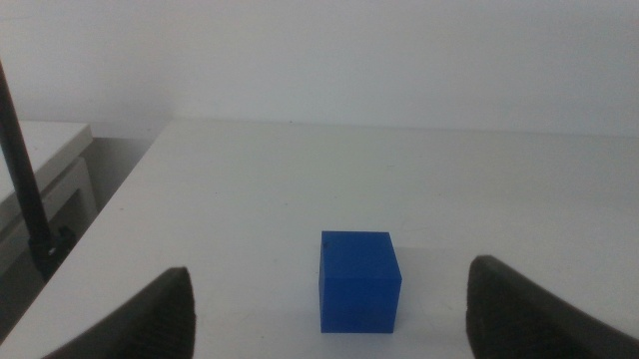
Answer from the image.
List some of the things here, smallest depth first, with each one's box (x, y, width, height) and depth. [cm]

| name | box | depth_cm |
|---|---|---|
| blue cube | [319, 231, 82, 102] | 28.8 |
| black metal pole | [0, 63, 53, 196] | 42.4 |

